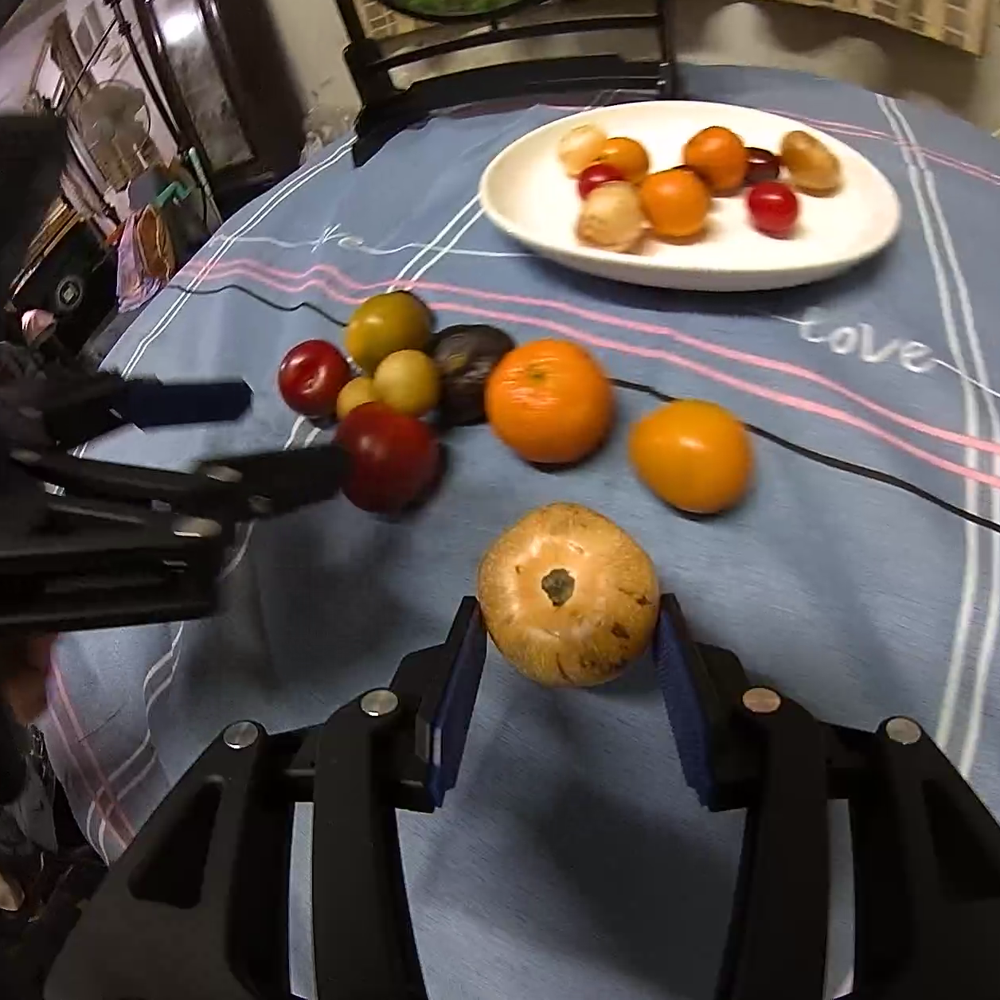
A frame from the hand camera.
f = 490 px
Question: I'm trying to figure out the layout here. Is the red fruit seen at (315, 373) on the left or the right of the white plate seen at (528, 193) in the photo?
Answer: left

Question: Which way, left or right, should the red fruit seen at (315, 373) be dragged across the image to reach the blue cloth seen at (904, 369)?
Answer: right

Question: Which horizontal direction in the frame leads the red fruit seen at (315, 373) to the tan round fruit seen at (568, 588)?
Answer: right

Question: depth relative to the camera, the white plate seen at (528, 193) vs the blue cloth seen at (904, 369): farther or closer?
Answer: farther

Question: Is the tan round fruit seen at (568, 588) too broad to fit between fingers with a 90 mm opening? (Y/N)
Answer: N

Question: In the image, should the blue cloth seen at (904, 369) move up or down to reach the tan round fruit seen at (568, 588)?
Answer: down

